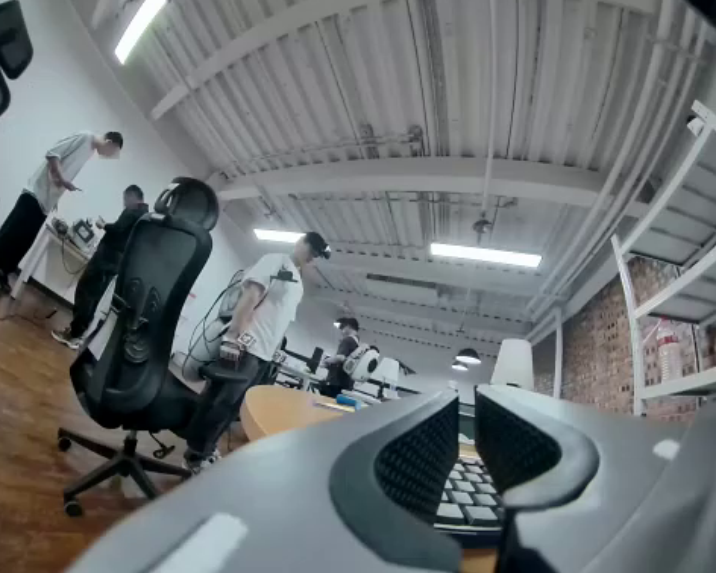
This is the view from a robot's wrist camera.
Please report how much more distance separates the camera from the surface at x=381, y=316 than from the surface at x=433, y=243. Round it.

around 3.1 metres

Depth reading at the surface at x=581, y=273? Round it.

around 2.3 metres

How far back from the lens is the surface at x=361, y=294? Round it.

around 5.3 metres

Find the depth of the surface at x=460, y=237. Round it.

around 2.9 metres

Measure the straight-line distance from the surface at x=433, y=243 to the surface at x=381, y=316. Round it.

around 3.3 metres

